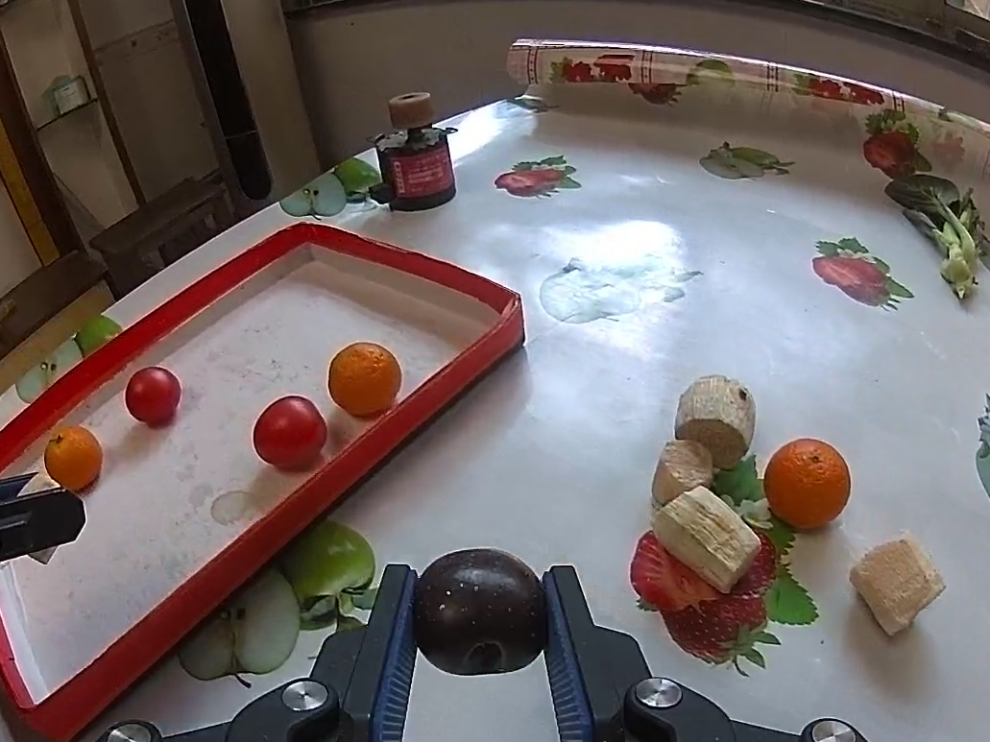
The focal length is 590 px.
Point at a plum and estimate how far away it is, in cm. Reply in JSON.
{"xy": [478, 616], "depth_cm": 10.7}
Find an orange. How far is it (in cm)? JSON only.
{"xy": [804, 473], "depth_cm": 19.7}
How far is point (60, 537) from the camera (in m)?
0.170
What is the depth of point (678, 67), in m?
0.463
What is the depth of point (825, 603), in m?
0.188
